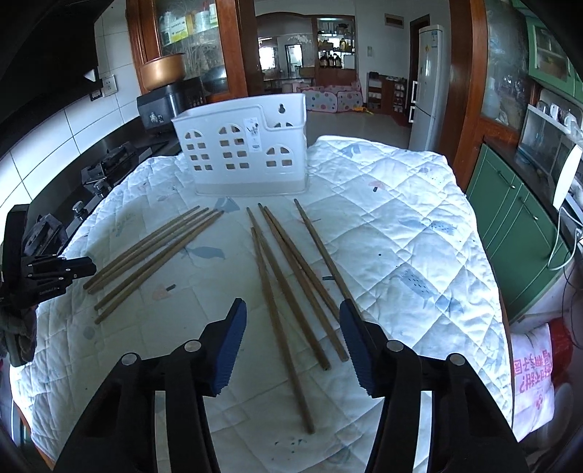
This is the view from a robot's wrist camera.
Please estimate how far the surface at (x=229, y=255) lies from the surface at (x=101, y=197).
Measured in 3D, the distance from the surface at (x=229, y=255) to the surface at (x=101, y=197) is 0.601 meters.

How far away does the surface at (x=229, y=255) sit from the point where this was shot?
Along the camera's viewing axis, the surface at (x=229, y=255) is 0.261 meters out.

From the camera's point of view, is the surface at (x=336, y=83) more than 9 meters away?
Nope

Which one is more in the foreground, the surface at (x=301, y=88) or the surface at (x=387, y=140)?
When the surface at (x=301, y=88) and the surface at (x=387, y=140) are compared by distance to the camera, the closer is the surface at (x=387, y=140).

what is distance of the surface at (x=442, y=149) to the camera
Looking through the camera, the surface at (x=442, y=149) is about 1.035 meters away.

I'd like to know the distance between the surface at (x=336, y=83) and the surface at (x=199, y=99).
The distance separating the surface at (x=336, y=83) and the surface at (x=199, y=99) is roughly 4.075 meters.

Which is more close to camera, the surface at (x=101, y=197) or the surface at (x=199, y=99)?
Comparing the surface at (x=101, y=197) with the surface at (x=199, y=99), the nearer to the camera is the surface at (x=101, y=197).

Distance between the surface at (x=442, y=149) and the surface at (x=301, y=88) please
The straight-line distance between the surface at (x=442, y=149) and the surface at (x=301, y=88) is 3.457 meters.

